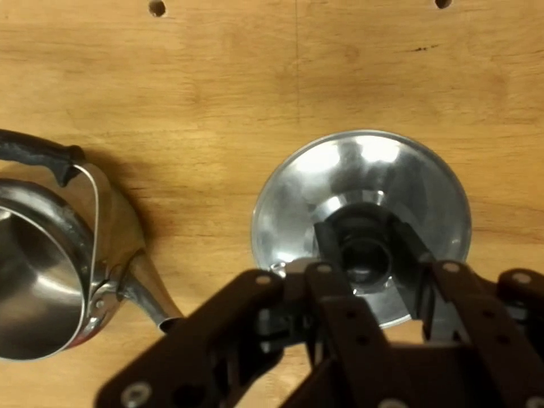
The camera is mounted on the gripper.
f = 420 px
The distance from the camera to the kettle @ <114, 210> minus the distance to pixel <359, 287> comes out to 8.3cm.
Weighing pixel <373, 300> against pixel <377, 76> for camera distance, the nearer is pixel <373, 300>.
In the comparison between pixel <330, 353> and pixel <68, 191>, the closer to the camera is pixel <330, 353>.
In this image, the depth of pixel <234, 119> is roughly 26.0cm.
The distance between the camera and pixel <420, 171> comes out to 16.8cm.
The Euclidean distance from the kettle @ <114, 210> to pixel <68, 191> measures 2.6cm.
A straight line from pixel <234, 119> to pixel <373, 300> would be 13.9cm long.
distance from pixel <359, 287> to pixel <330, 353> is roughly 7.9cm
